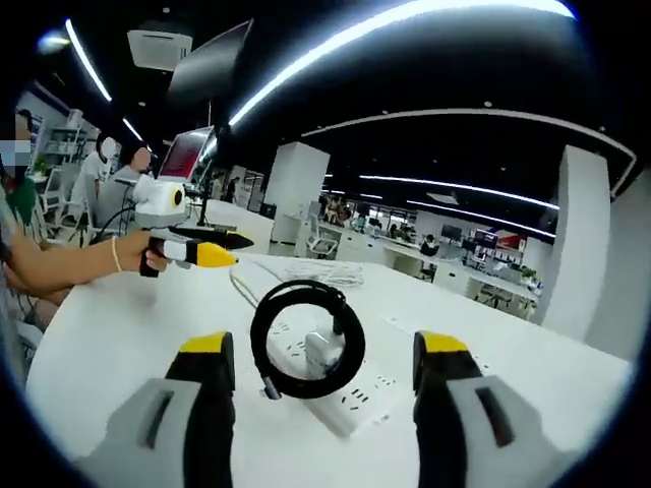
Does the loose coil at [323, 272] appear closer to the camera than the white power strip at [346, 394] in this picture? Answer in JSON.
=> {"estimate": false}
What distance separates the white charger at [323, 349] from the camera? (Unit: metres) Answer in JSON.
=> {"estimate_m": 0.173}
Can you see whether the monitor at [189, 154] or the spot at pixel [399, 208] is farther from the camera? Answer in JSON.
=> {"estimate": "spot at pixel [399, 208]"}
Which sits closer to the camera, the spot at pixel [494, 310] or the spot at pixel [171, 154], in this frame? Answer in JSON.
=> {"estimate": "spot at pixel [494, 310]"}
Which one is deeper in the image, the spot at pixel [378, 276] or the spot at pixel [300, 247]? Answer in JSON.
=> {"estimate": "spot at pixel [300, 247]"}
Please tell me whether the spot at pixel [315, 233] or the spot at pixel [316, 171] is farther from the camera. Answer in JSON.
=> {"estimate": "spot at pixel [316, 171]"}
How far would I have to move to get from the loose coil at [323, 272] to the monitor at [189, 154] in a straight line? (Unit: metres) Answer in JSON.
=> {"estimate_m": 0.725}
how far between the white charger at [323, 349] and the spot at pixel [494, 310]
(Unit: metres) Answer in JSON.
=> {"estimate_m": 0.862}
